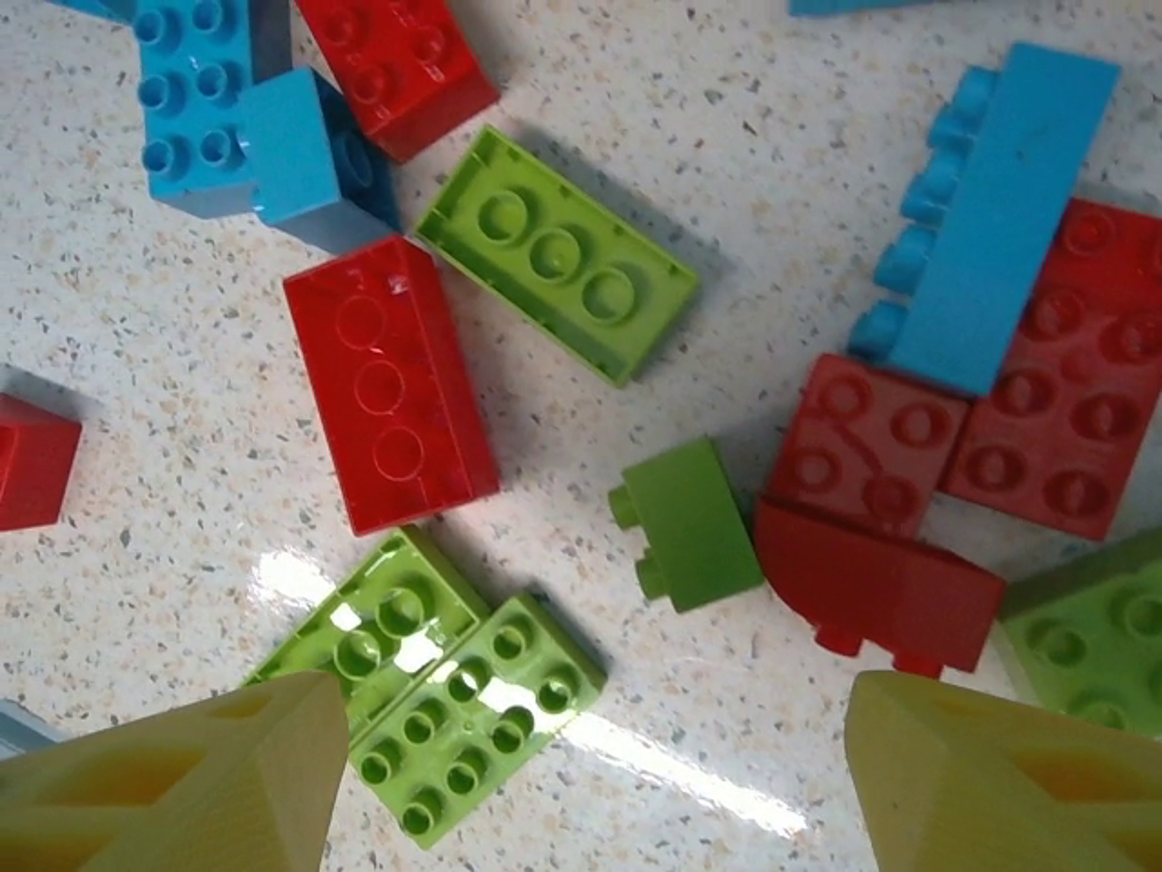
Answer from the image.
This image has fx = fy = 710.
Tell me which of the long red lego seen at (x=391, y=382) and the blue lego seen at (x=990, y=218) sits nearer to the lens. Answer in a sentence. In this photo, of the long red lego seen at (x=391, y=382) and the blue lego seen at (x=990, y=218), the one closer to the camera is the blue lego.
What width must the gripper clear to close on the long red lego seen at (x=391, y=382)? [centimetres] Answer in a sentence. The width of the long red lego seen at (x=391, y=382) is 3.6 centimetres.
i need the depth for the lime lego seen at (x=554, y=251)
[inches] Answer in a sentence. The lime lego seen at (x=554, y=251) has a depth from the camera of 6.7 inches.
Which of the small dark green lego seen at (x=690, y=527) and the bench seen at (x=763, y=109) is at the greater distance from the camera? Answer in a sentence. Depth comparison of the small dark green lego seen at (x=690, y=527) and the bench seen at (x=763, y=109): the farther is the bench.
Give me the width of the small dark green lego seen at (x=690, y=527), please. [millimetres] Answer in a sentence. The width across the small dark green lego seen at (x=690, y=527) works out to 19 millimetres.
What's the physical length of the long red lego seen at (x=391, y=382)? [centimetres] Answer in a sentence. Measured along its longest side, the long red lego seen at (x=391, y=382) is about 6.3 centimetres.
